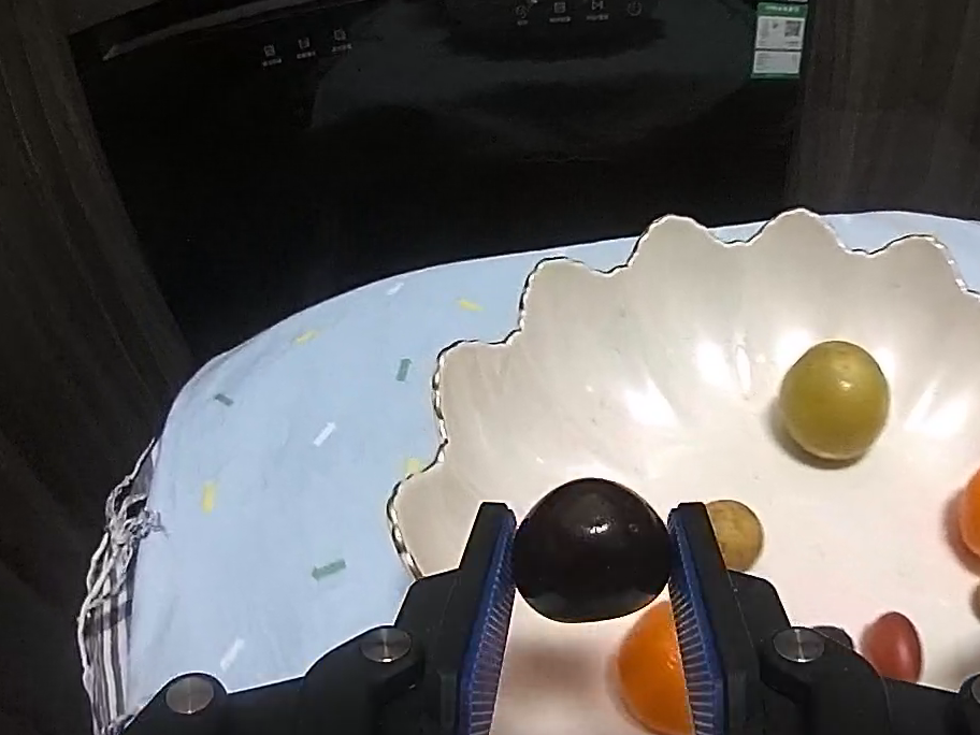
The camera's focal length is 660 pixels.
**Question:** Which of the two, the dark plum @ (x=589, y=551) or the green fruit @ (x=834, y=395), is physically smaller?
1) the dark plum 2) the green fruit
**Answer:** 1

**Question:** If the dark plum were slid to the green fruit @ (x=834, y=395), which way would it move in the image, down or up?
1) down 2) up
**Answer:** 2

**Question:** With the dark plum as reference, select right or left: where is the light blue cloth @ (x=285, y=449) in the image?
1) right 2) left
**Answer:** 2

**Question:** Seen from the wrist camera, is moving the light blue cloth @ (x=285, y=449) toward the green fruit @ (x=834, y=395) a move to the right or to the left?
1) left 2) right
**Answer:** 2

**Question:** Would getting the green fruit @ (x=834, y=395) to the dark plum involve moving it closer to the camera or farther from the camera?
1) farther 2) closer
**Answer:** 2

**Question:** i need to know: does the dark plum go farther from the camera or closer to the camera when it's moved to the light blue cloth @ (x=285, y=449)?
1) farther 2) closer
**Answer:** 1

